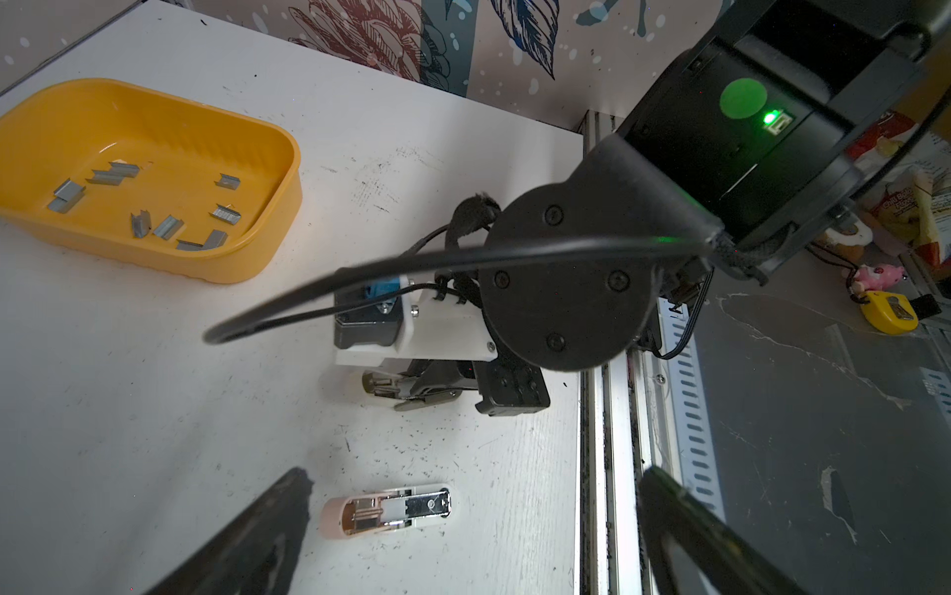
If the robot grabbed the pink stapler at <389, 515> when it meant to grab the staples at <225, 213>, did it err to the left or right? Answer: right
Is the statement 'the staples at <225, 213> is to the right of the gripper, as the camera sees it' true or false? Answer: false
